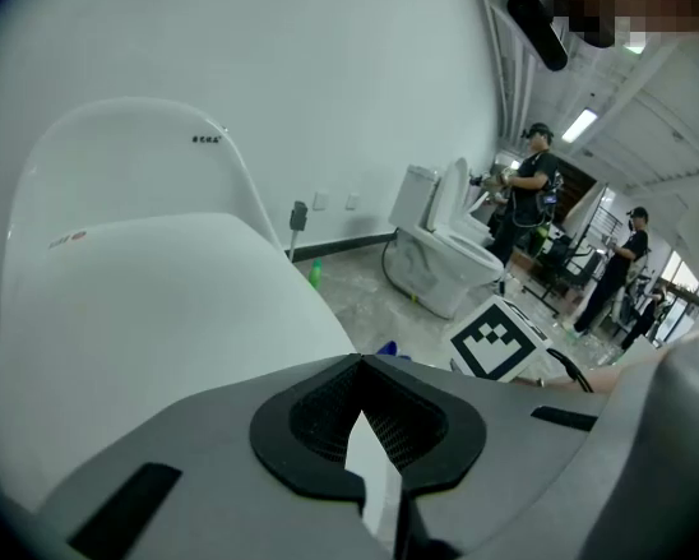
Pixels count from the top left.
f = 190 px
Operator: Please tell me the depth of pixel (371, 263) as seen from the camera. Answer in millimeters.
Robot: About 1304 mm.
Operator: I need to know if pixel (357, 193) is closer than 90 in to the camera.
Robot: Yep.
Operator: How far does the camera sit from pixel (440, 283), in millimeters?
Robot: About 993 mm.
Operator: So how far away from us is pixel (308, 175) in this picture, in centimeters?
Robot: About 77.9 cm.
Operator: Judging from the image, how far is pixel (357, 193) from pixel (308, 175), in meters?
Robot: About 0.378 m.
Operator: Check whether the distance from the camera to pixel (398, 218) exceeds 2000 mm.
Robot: Nope.
